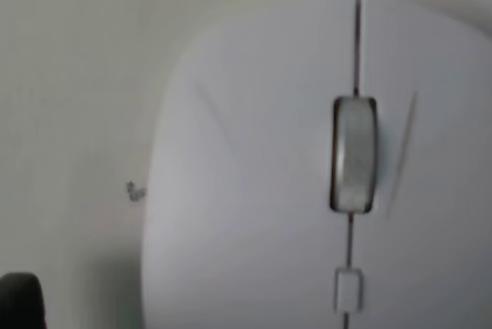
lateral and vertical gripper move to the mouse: Right by 0.2 centimetres, up by 1.4 centimetres.
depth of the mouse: 11.0 centimetres.
